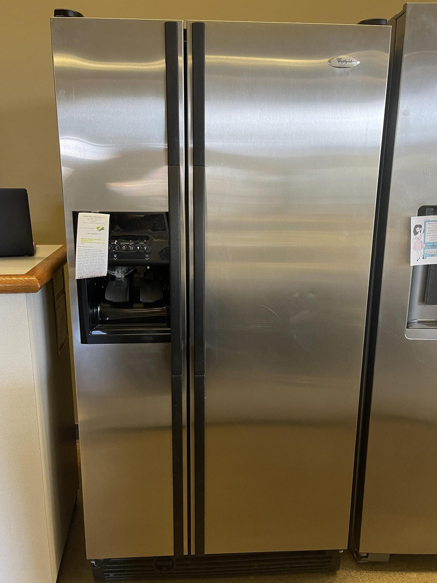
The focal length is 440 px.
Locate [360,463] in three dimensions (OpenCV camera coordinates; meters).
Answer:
(0.53, 0.64, 1.61)

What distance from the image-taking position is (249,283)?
138 centimetres

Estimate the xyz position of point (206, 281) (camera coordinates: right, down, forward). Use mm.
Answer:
(-38, -31, 1362)

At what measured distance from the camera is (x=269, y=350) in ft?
4.71

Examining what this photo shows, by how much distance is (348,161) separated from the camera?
1333 mm

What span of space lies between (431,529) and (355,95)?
157 centimetres

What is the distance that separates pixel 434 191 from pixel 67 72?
1.14 meters

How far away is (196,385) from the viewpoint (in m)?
1.42

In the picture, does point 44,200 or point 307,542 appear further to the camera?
point 44,200

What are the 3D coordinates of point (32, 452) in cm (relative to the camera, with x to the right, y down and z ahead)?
(-59, 51, 138)

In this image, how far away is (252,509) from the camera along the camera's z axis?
1.56 m

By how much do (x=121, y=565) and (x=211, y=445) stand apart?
0.60 metres

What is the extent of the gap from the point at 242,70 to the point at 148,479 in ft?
4.38

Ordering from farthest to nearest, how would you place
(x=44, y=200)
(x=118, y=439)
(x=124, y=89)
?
(x=44, y=200) > (x=118, y=439) > (x=124, y=89)

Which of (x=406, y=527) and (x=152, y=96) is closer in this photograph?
(x=152, y=96)

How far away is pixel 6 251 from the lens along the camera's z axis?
5.15 feet

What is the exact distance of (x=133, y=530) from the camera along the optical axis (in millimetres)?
1538

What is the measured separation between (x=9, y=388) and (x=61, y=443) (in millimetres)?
433

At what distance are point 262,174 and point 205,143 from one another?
190 millimetres

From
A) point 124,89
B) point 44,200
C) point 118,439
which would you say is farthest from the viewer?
point 44,200

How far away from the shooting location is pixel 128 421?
4.74 feet

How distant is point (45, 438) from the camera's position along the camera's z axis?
144 cm
